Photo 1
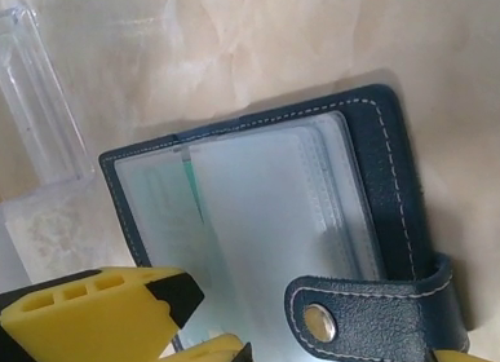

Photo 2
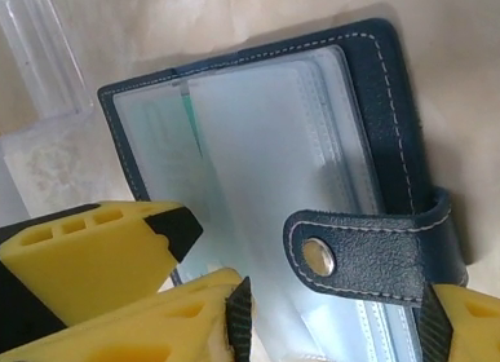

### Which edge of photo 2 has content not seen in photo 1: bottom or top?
bottom

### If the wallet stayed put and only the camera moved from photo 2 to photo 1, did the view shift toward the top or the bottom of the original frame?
the top

